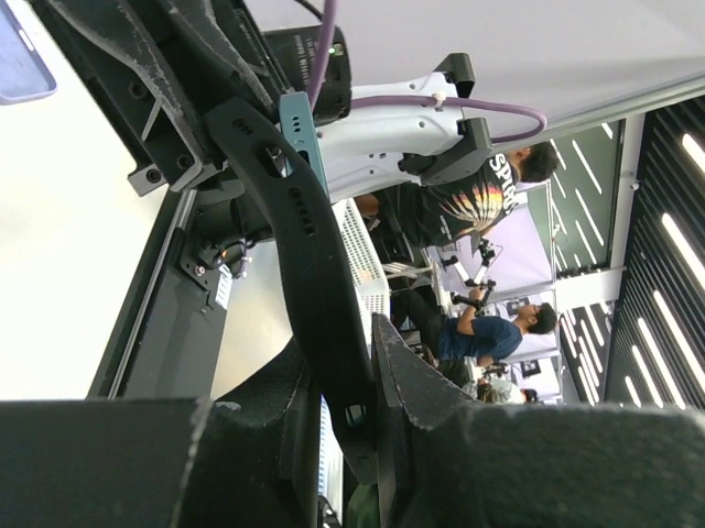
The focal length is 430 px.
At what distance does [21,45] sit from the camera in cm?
42.8

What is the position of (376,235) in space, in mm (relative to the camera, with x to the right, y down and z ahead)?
(111, -181, 2242)

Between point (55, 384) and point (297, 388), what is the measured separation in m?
0.404

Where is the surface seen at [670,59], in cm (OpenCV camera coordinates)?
(56.2, -37.6, 76.2)

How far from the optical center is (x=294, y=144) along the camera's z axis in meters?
0.107

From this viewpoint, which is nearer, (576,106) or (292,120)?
(292,120)

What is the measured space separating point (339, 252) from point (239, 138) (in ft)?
0.125

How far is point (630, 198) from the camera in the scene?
383.5 cm

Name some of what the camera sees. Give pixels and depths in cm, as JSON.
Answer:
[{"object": "phone case", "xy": [313, 275], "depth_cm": 8.9}]

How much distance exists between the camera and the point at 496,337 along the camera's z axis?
9.347 ft

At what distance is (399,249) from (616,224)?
2790 millimetres

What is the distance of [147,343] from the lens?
49.1 cm

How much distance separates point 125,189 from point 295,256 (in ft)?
1.683

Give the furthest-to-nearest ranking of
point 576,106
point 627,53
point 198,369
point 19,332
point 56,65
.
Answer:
point 576,106
point 627,53
point 198,369
point 56,65
point 19,332

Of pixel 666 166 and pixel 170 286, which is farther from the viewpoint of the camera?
pixel 666 166

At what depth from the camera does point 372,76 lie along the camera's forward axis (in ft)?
2.572

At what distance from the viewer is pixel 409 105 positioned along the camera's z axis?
1.225ft

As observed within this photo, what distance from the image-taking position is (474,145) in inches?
15.31
